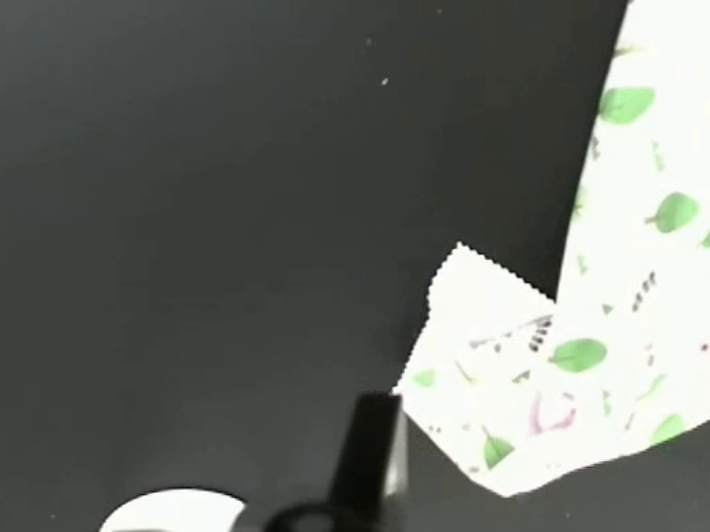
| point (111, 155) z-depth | 343 mm. |
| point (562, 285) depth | 330 mm. |
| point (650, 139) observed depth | 299 mm. |
